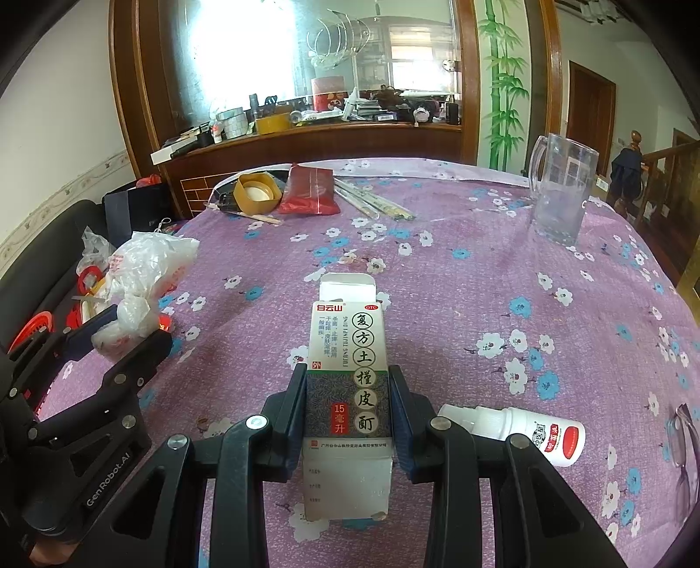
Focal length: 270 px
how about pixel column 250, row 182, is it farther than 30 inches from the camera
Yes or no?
no
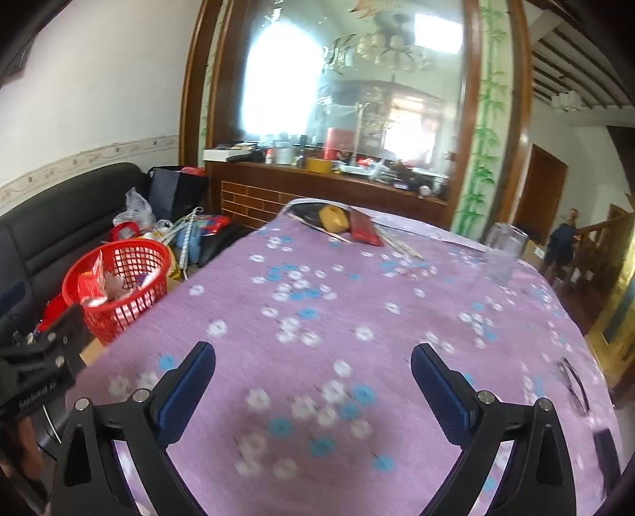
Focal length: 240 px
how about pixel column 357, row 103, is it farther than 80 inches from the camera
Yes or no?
no
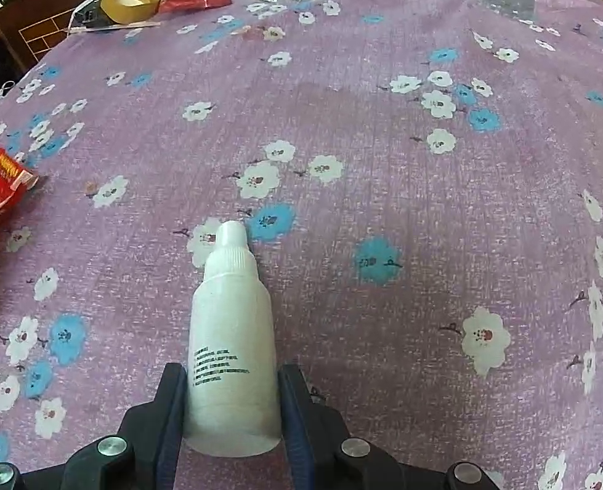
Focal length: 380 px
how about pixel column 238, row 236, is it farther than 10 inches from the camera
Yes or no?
no
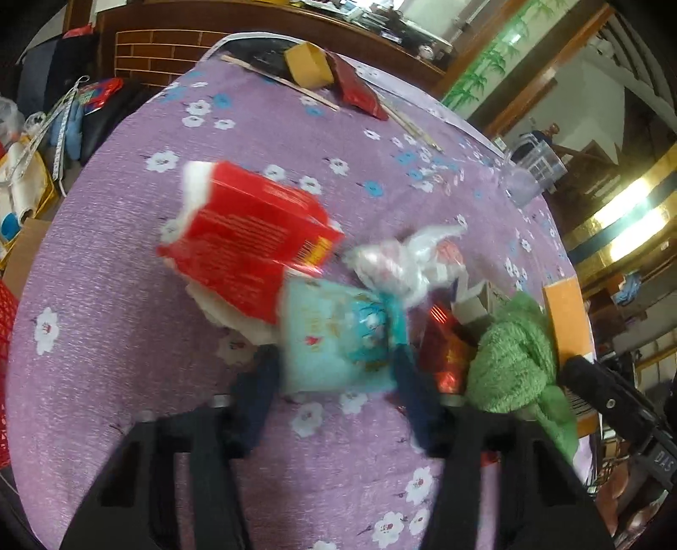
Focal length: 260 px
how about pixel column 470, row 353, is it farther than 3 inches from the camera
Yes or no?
yes
